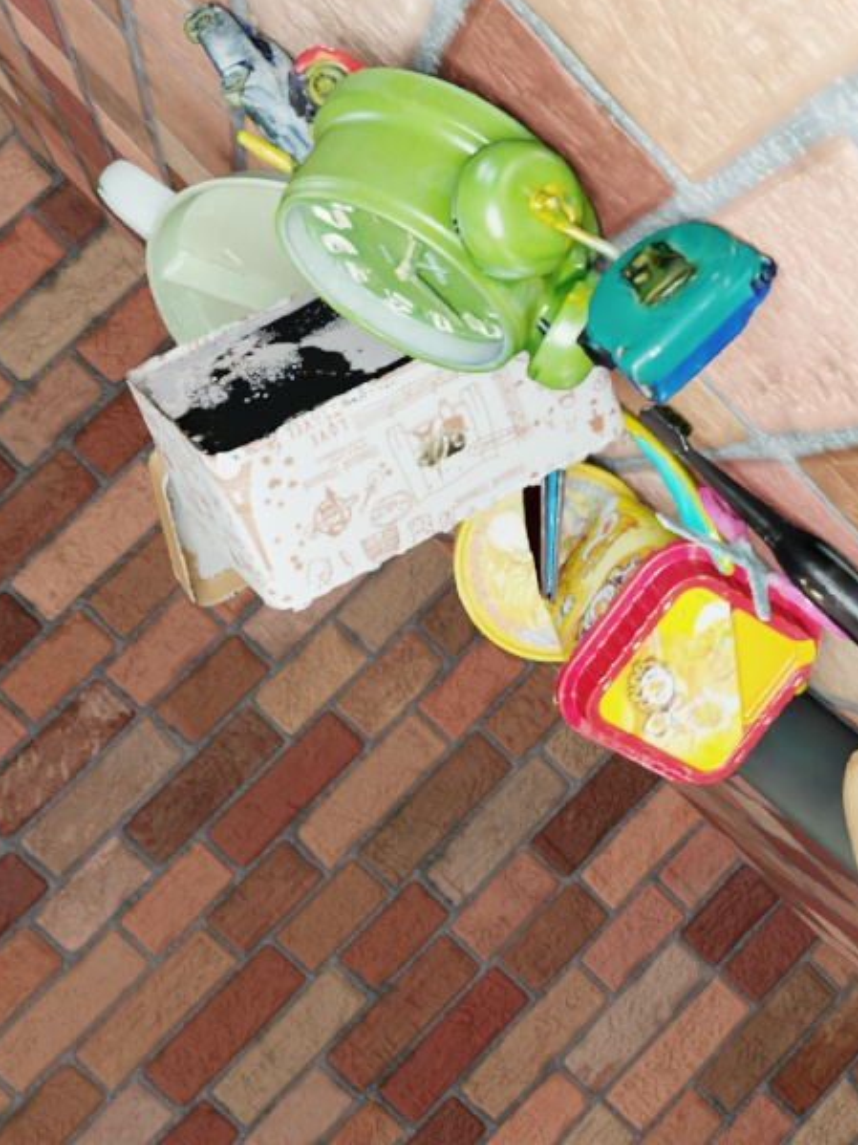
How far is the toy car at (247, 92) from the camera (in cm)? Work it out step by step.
Endpoints: (207, 2), (299, 164)
Real span ≈ 8.8 cm
Apparent span = √((299 - 207)² + (164 - 2)²) = 186 px
Focal length ≈ 1750 px
Depth = focal length · real span / apparent span = 1750 · 8.8 / 186 = 82.8 cm
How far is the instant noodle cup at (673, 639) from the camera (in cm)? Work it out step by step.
Endpoints: (747, 583), (620, 756)
Real span ≈ 11.2 cm
Apparent span = √((747 - 620)² + (756 - 583)²) = 215 px
Depth = focal length · real span / apparent span = 1750 · 11.2 / 215 = 91.2 cm
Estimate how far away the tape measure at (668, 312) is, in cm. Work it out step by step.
Endpoints: (725, 229), (620, 373)
Real span ≈ 5.5 cm
Apparent span = √((725 - 620)² + (373 - 229)²) = 178 px
Depth = focal length · real span / apparent span = 1750 · 5.5 / 178 = 54.1 cm
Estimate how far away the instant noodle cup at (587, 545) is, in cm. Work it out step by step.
Endpoints: (615, 475), (480, 631)
Real span ≈ 12.5 cm
Apparent span = √((615 - 480)² + (631 - 475)²) = 206 px
Depth = focal length · real span / apparent span = 1750 · 12.5 / 206 = 106.2 cm
